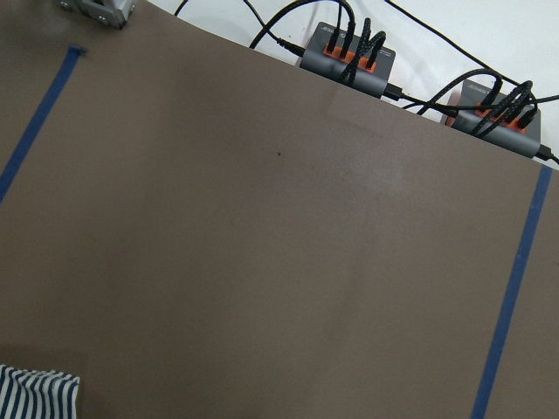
Prompt: Which of the spot at (320, 50) or the spot at (424, 352) is the shorter distance from the camera?
Response: The spot at (424, 352)

Prompt: How far away from the viewer does the spot at (150, 216) sit?
Response: Roughly 31.2 centimetres

Prompt: Seen from the camera, which is farther off, the spot at (55, 395) or the spot at (137, 119)?
Response: The spot at (137, 119)

Prompt: Find the distance between the spot at (4, 26) and the camera.
Response: Roughly 32.7 centimetres

Prompt: Tell me how far into the scene the spot at (486, 278) sits, measured from the camera.
Response: Roughly 32.4 centimetres

